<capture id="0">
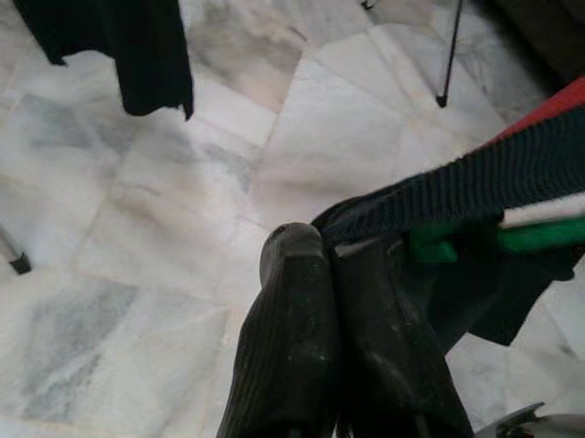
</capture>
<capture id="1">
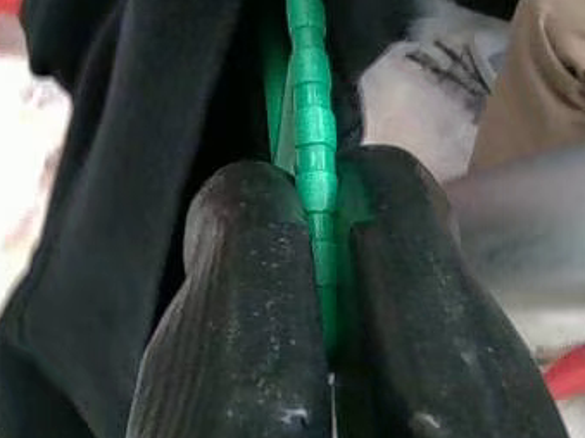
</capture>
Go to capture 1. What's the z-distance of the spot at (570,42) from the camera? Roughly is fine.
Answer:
736 mm.
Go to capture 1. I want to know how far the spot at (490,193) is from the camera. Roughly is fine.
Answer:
314 mm.
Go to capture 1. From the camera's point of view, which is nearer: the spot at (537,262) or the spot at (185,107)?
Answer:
The spot at (185,107).
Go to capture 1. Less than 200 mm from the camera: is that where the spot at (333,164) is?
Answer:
Yep.
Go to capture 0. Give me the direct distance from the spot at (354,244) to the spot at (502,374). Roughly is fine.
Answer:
913 mm.
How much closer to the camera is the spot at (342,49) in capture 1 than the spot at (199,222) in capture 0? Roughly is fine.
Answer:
679 mm.
